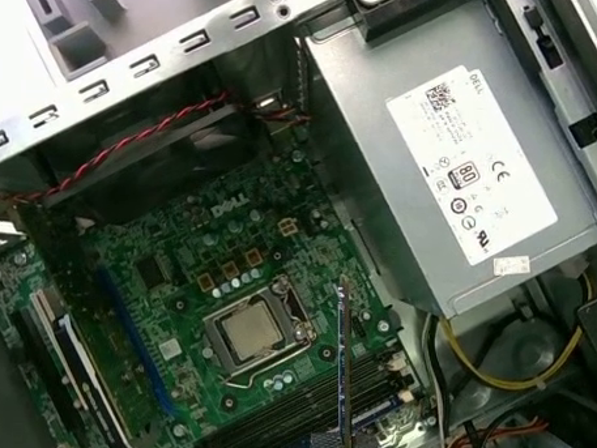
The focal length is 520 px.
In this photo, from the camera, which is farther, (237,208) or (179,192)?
(237,208)

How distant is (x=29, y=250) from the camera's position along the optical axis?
36.2 centimetres

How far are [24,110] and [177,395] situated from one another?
208mm

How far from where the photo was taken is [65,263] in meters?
0.31

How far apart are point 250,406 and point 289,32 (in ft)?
0.80

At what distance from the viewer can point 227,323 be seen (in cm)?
35.0

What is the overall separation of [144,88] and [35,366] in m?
0.24

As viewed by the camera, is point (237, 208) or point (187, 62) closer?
point (187, 62)

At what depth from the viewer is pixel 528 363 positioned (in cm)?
35.6

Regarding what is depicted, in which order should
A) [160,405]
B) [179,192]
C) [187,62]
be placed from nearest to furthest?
[187,62] → [179,192] → [160,405]

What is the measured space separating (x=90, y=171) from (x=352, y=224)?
0.19 meters

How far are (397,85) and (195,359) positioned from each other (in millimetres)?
230

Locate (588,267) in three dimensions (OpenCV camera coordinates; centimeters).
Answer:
(15.7, 2.3, 27.4)

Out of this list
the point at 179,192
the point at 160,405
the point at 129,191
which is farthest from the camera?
the point at 160,405

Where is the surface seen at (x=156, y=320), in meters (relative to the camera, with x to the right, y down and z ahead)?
(-0.098, 0.067, 0.356)

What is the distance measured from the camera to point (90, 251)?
14.16 inches

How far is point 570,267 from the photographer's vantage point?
28.0 cm

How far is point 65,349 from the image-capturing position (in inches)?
11.30

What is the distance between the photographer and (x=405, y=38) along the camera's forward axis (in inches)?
8.81

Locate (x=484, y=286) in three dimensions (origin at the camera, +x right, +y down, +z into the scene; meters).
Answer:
(0.078, 0.026, 0.213)

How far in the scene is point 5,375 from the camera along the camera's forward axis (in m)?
0.34

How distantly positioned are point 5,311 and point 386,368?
0.26 meters

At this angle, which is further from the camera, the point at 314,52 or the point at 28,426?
the point at 28,426
